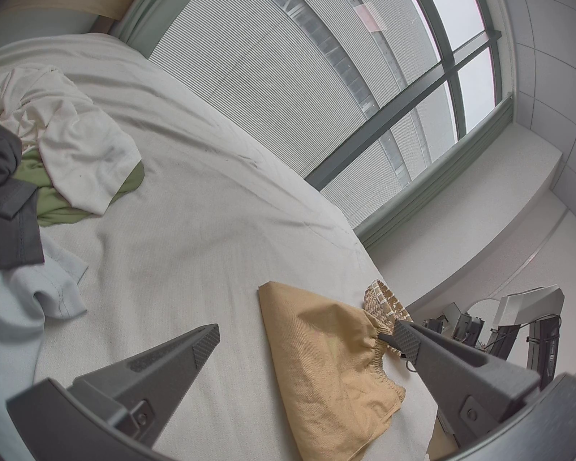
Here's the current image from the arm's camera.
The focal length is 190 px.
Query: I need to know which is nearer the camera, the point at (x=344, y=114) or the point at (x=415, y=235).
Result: The point at (x=344, y=114)
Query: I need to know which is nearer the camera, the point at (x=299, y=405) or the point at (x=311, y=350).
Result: The point at (x=299, y=405)
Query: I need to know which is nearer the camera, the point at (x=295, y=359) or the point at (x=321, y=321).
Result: The point at (x=295, y=359)
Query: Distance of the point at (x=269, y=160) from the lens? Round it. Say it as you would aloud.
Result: Eighty-nine centimetres
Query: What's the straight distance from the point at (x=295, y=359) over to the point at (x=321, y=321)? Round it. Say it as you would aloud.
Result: Nine centimetres
